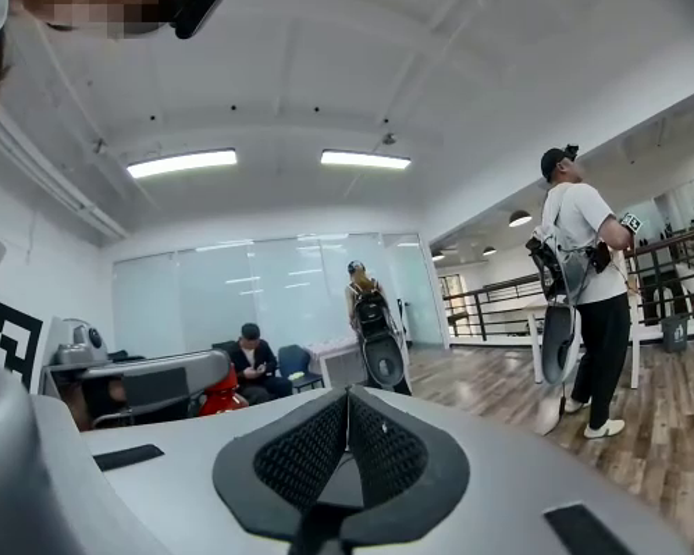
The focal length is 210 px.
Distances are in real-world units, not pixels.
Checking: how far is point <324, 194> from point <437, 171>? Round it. around 83 in
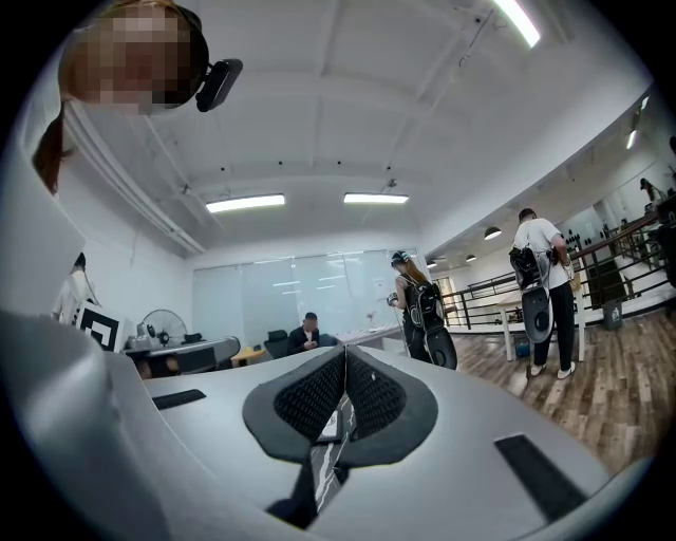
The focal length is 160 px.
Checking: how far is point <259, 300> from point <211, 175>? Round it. around 99 in
